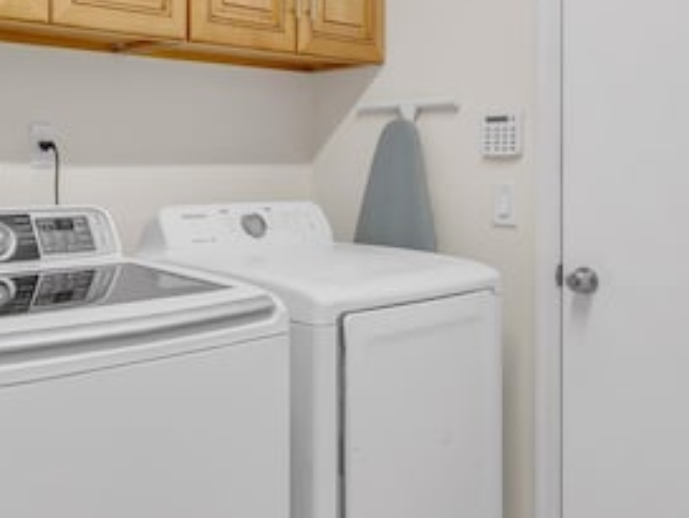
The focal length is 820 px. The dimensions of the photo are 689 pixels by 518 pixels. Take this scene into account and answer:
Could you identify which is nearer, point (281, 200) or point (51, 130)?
point (51, 130)

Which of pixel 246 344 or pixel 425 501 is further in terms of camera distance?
pixel 425 501

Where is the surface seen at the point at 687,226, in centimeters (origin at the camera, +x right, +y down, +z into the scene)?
(81, -9, 210)

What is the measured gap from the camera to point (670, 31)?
6.78ft

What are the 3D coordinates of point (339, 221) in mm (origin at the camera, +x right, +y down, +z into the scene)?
(-27, -136, 2846)

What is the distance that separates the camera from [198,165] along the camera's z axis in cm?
257

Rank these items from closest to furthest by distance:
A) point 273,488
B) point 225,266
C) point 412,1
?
point 273,488 → point 225,266 → point 412,1

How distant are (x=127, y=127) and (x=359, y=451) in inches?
45.7

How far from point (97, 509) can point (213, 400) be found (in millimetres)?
275

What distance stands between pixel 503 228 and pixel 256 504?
1.16 m

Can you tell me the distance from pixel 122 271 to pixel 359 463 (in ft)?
2.19

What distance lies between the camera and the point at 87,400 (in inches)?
52.3

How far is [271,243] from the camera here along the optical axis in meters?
2.41

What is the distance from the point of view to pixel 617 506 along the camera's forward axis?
2.31m

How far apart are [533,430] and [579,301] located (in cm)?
39

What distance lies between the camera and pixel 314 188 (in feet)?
9.66

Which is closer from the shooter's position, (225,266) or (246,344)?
(246,344)

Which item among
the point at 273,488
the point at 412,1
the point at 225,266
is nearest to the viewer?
the point at 273,488

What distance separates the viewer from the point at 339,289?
1.80m

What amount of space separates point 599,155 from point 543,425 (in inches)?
29.4

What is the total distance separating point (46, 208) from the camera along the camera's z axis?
1.96 meters

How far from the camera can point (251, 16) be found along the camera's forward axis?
2.21 metres

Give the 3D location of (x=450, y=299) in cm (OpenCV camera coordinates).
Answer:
(24, 9, 205)
